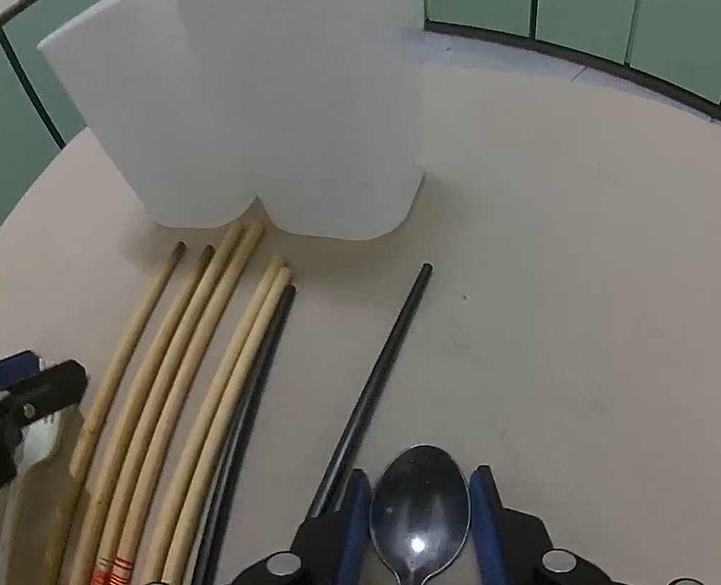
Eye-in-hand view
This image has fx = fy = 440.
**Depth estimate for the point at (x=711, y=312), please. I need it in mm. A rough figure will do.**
Roughly 131 mm

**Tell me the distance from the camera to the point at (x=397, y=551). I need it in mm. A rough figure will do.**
Roughly 97 mm

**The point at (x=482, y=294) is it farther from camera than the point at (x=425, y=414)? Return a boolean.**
True

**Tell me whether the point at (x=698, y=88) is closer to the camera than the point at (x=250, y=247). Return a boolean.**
False

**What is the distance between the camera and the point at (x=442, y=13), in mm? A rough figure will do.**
Roughly 1568 mm

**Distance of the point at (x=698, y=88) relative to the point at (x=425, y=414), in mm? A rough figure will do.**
Roughly 1648 mm

